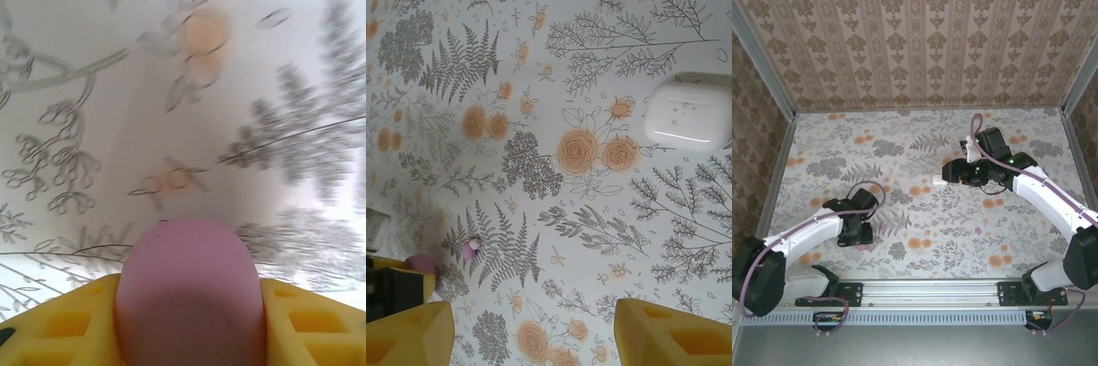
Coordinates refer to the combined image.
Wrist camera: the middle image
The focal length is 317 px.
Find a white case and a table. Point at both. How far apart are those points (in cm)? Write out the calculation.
White case: at (692, 112), depth ≈ 21.1 cm
Table: at (609, 266), depth ≈ 26.9 cm
Difference across the image ≈ 12.4 cm
Depth difference = 26.9 − 21.1 = 5.8 cm
Total distance = √(difference across the image² + depth difference²) = √(12.4² + 5.8²) = 13.7 cm
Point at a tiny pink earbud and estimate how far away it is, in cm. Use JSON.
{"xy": [469, 250], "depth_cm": 36.4}
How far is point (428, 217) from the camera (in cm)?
43.2
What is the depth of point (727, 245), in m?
0.216
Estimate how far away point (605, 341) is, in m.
0.270
